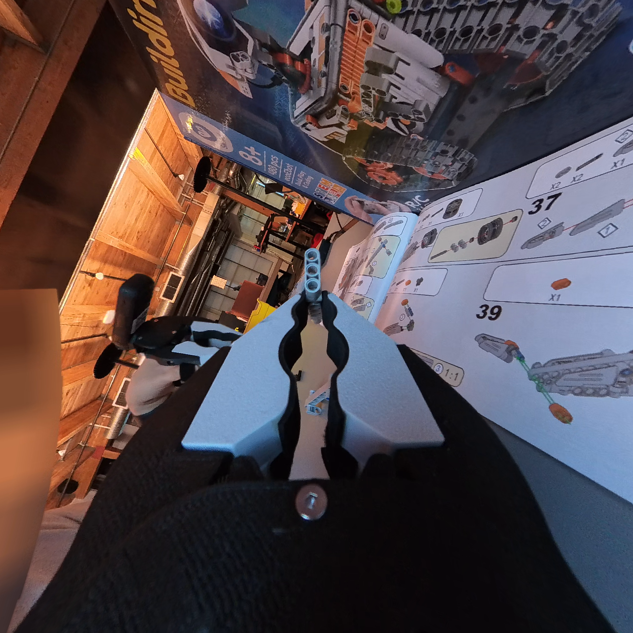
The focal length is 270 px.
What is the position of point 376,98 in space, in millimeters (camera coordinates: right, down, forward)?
(29, -105, 127)

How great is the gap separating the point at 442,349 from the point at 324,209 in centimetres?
407.1

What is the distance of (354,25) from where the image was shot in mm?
99

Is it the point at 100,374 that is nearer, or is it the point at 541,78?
the point at 541,78

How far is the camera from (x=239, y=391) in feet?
0.254

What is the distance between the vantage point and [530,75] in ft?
0.311

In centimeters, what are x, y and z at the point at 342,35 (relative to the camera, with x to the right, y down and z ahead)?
(1.0, -11.0, 10.4)

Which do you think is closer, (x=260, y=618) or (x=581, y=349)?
(x=260, y=618)

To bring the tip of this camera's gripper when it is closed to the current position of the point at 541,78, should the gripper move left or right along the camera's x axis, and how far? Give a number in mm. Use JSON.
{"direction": "right", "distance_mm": 81}

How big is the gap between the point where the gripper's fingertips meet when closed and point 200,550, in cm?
12.2

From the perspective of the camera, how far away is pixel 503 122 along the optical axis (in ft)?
0.382

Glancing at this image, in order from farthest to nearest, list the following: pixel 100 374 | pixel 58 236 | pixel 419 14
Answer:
pixel 58 236, pixel 100 374, pixel 419 14

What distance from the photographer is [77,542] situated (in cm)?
4.8

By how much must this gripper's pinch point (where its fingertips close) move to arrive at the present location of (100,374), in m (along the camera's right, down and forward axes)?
(-2.041, 0.556, 2.353)

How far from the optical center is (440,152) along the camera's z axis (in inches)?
5.79

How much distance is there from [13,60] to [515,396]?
12.983 ft

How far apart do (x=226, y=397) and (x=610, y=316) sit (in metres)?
0.119

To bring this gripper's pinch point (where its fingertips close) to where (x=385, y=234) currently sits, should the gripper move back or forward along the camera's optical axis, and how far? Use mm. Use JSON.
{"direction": "forward", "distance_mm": 90}

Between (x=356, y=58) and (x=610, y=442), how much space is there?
0.160 metres

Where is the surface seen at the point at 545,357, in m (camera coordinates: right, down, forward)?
(0.082, 0.015, 0.095)

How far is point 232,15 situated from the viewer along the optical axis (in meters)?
0.113

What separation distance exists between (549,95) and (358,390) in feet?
0.426

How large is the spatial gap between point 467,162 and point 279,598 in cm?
19.0

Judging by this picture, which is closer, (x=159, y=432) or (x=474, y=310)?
(x=159, y=432)

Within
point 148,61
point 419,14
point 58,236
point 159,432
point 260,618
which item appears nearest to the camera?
point 260,618

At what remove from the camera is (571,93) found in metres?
0.096

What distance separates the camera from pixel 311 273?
0.426 feet
